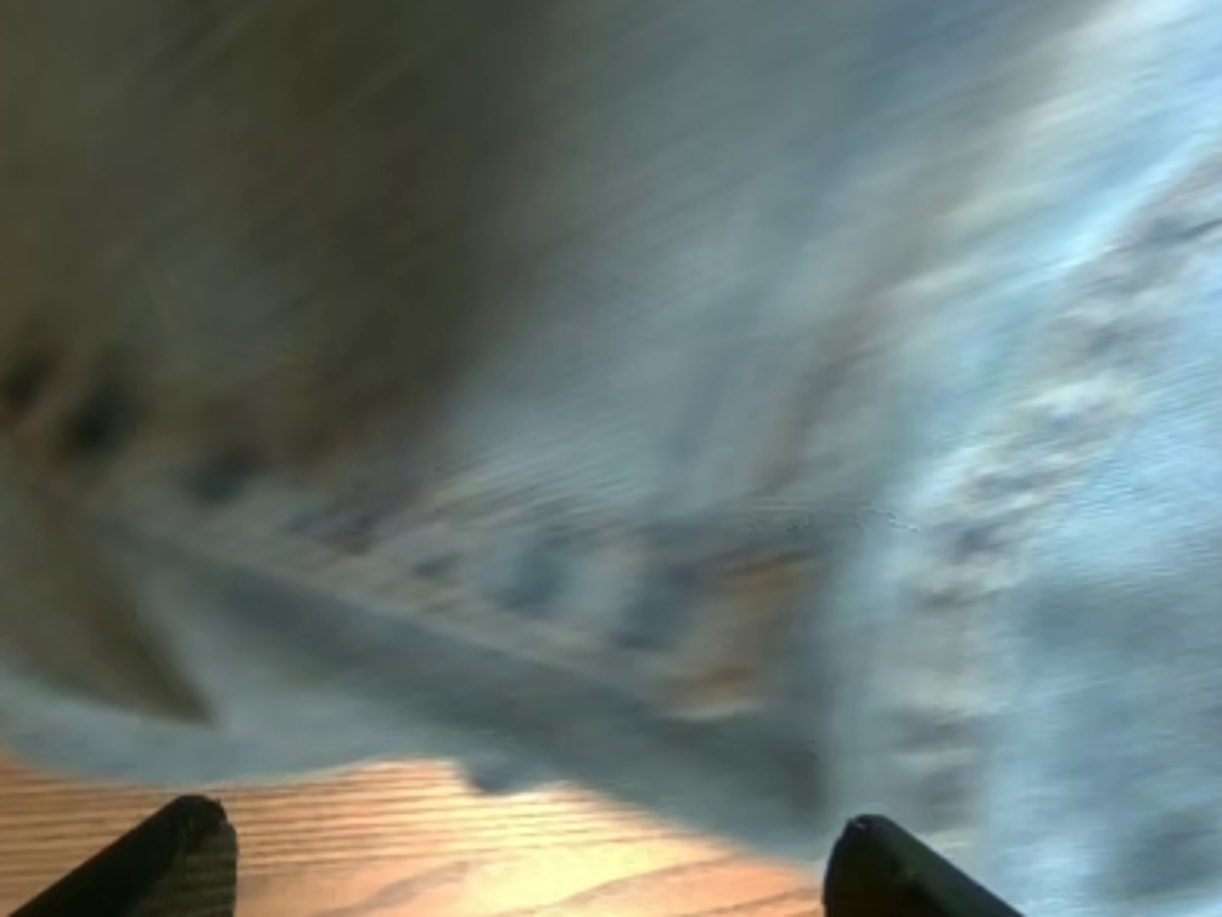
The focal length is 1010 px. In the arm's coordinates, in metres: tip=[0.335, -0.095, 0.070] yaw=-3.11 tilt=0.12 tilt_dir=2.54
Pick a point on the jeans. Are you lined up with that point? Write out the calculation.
Jeans: at (738, 380)
Spot straight below the gripper: (488, 477)
Gap right in the image: about 0.038 m
Gap up in the image: about 0.015 m
Image right, in the arm's axes = (cos(yaw), sin(yaw)) = (cos(-3.11), sin(-3.11)) = (-1.000, -0.032)
Image up, in the arm's axes = (-sin(yaw), cos(yaw)) = (0.032, -1.000)
Move = gap right * image right + gap up * image up = 0.038 * (-1.000, -0.032) + 0.015 * (0.032, -1.000) = (-0.038, -0.016) m
Goal = tip + move = (0.335, -0.095) + (-0.038, -0.016) = (0.297, -0.111) m
Length of the move = sqrt((-0.038)^2 + (-0.016)^2) = 0.041 m
Lined up (within 0.02 m)? 0.041 >= 0.02, so no
